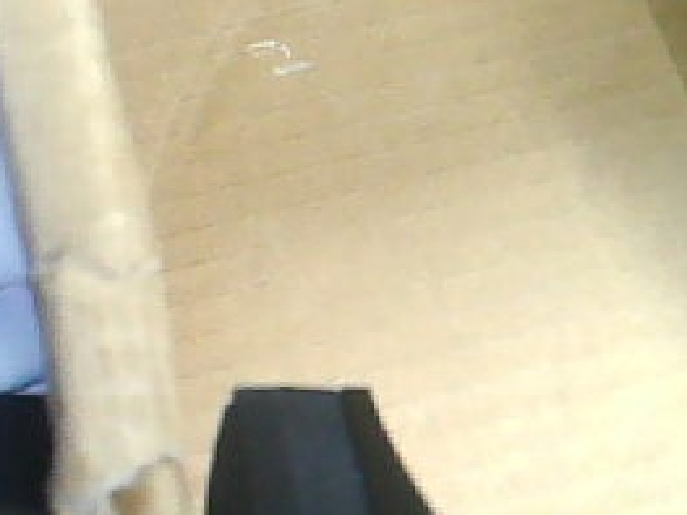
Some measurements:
[request] I want to know how far pixel (327, 37) is from the camera.
[reply] 31.8 centimeters.
[request] what depth is pixel (66, 82) at
[reply] 10.2 centimeters.
[request] What distance separates pixel (364, 236) from the camera?
[reply] 30.7 centimeters.
[request] Which has the larger distance to the camera, pixel (570, 456) or pixel (147, 325)?
[reply] Pixel (570, 456).
[request] Need depth of pixel (137, 291) from the camera.
[reply] 9.9 centimeters.
[request] What's the depth to pixel (194, 90)?
[reply] 31.0 centimeters.
